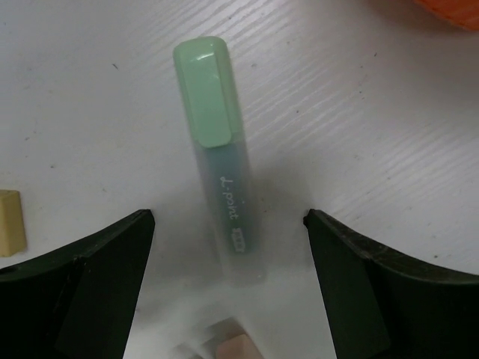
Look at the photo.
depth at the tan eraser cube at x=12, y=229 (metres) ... 0.147
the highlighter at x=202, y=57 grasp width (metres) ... 0.025
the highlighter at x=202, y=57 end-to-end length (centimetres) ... 12.0
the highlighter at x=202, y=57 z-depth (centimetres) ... 12.1
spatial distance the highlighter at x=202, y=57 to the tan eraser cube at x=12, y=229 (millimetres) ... 128
